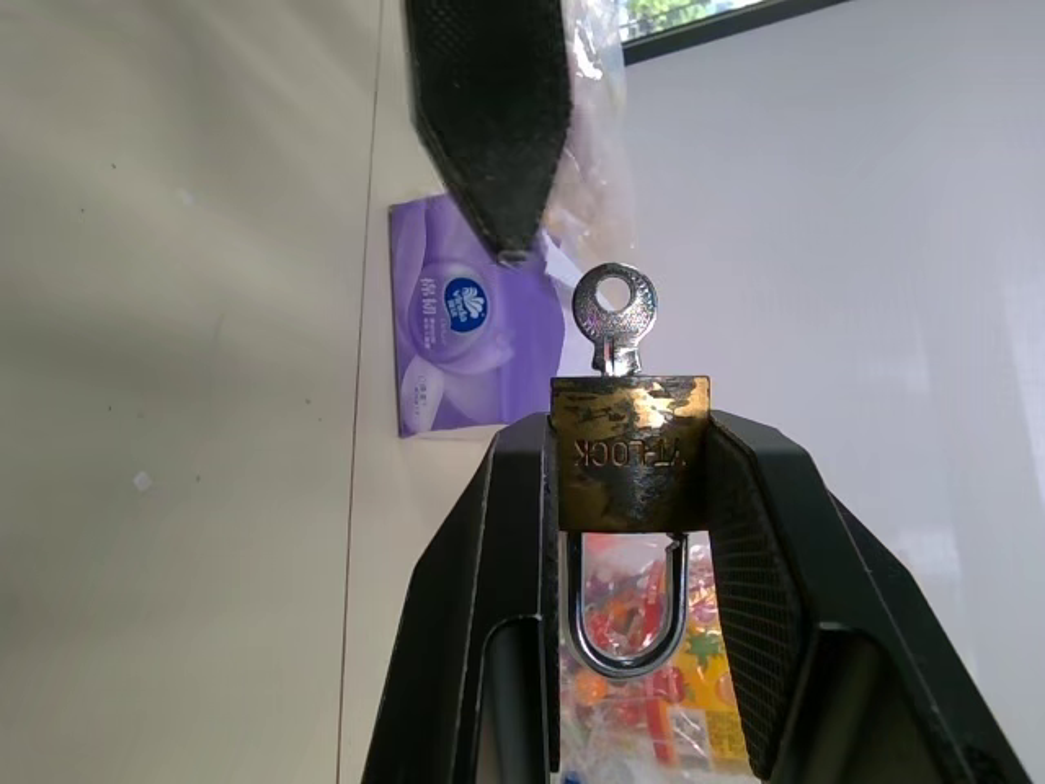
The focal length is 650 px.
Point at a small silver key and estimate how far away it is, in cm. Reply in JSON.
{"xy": [616, 314], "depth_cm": 10.0}
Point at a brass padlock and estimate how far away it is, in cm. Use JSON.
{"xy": [632, 449], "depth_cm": 9.5}
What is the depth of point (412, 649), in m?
0.060
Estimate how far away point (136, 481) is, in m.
0.191
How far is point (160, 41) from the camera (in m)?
0.220
